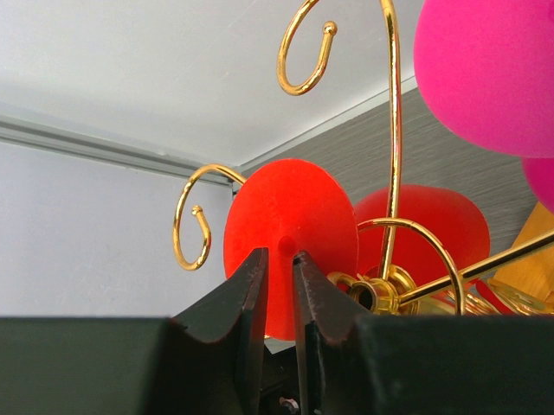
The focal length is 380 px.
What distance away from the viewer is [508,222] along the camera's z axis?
1.273 ft

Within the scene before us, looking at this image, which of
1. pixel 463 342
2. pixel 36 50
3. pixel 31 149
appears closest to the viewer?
pixel 463 342

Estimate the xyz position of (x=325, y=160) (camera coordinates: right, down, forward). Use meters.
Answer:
(0.078, -0.075, 0.594)

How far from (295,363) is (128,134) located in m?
0.502

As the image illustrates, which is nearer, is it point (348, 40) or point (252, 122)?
point (348, 40)

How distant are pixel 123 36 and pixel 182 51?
0.065 meters

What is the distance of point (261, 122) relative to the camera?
61.5 cm

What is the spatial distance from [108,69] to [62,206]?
0.830ft

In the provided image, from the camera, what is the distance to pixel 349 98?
55.9 cm

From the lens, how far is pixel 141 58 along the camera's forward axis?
454mm

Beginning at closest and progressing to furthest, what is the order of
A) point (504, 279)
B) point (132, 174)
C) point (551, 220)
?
1. point (551, 220)
2. point (504, 279)
3. point (132, 174)

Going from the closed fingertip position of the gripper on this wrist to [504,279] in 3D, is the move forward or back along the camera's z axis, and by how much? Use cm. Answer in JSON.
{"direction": "forward", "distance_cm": 21.7}

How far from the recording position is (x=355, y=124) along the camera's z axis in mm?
560

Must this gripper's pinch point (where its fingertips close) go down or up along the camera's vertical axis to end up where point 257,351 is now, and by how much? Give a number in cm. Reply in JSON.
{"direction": "down", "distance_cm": 1.9}

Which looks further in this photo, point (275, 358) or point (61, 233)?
point (61, 233)

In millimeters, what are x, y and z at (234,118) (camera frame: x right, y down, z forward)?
(-67, -142, 599)

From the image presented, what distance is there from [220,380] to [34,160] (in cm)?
65.7

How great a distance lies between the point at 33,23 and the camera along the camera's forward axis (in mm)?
393

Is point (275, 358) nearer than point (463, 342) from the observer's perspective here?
No

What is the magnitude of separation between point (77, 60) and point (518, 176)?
1.696ft

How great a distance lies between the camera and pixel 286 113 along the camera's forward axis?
594mm

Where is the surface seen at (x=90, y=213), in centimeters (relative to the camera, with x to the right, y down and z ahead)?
(-31.0, 0.9, 62.8)

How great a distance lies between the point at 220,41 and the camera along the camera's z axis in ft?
1.426

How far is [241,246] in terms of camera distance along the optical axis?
0.548 ft

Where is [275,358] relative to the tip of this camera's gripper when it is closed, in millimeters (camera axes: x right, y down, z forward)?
(-1, 89, 119)

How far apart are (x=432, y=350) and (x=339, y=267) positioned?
0.113 metres

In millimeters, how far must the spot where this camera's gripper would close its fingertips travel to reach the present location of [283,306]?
20
